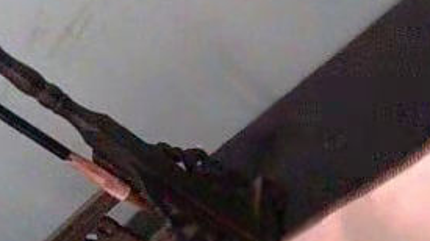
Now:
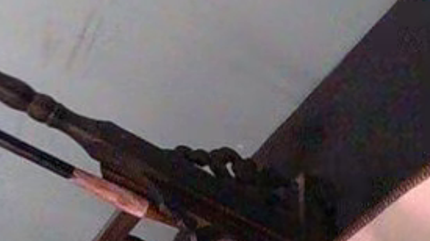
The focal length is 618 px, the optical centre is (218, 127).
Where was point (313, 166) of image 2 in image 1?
[268, 171]
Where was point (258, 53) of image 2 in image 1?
[228, 66]
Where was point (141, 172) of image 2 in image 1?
[128, 162]
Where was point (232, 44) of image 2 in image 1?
[206, 55]
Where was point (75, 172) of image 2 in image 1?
[71, 155]
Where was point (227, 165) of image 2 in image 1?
[198, 163]
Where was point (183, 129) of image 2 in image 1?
[152, 123]
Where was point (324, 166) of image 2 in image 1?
[277, 172]
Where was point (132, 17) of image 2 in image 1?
[119, 19]
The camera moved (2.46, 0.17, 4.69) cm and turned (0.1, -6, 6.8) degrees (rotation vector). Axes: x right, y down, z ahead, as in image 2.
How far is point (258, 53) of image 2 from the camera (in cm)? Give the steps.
In image 1: (228, 66)
Lens distortion: small
Corrected for the turn = (228, 66) rotated by (-0.1, 6, -6.8) degrees = (286, 62)
Disparity in x = 286 − 258 = 28 px
Pixels from centre = 286 − 218 = 68 px
Depth = (focal length × move right − pixels from centre × move ahead) / disparity = (618 × 2.46 − 68 × 4.69) / 28 = (1520.28 − 318.92) / 28 = 1201.36 / 28 = 42.9 cm
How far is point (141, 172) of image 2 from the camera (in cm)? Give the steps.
In image 1: (128, 162)
Lens distortion: small
Corrected for the turn = (128, 162) rotated by (-0.1, 6, -6.8) degrees = (198, 169)
Disparity in x = 198 − 141 = 57 px
Pixels from centre = 198 − 218 = -20 px
Depth = (focal length × move right − pixels from centre × move ahead) / disparity = (618 × 2.46 − (-20) × 4.69) / 57 = (1520.28 − (-93.8)) / 57 = 1614.08 / 57 = 28.3 cm
